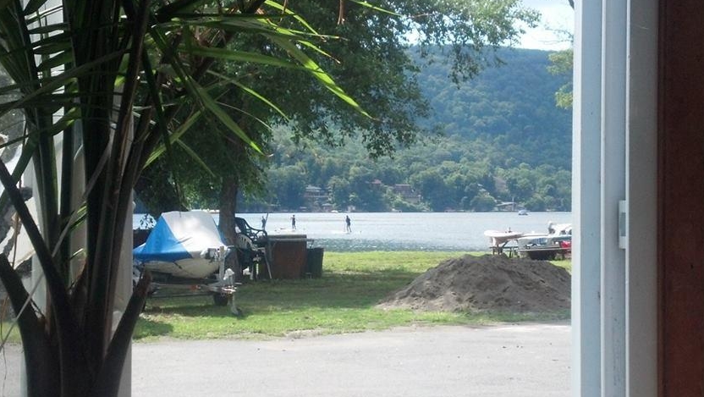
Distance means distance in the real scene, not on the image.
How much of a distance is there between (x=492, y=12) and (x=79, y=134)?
10.5 metres

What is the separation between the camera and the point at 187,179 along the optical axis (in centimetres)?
894

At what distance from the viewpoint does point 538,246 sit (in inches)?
493

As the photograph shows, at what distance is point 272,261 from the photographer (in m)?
10.7

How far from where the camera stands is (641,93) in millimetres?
1463

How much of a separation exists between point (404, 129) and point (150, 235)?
12.9 ft

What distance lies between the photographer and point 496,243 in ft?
45.3

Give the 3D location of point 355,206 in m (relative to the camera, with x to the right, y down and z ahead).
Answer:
(0.08, 0.16, 18.13)

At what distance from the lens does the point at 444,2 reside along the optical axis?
10681mm

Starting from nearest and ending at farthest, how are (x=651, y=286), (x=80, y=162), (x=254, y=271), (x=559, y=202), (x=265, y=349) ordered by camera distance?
1. (x=80, y=162)
2. (x=651, y=286)
3. (x=265, y=349)
4. (x=254, y=271)
5. (x=559, y=202)

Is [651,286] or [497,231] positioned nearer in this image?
[651,286]

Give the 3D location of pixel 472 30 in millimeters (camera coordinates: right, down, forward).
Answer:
(1554, -2160, 11222)

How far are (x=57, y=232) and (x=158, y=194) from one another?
8.70 metres

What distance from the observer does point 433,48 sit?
12.1m

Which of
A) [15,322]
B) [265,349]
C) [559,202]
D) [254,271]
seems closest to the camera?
[15,322]

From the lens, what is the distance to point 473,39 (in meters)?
11.3

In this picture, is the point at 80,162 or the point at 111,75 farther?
the point at 80,162

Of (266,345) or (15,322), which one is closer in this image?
(15,322)

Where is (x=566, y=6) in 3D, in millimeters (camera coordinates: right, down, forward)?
(2591, -2321, 10538)

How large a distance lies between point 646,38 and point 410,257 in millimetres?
13189

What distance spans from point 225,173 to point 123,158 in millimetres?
8256

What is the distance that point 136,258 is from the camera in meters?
7.52

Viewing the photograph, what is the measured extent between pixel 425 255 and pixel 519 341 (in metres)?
8.97
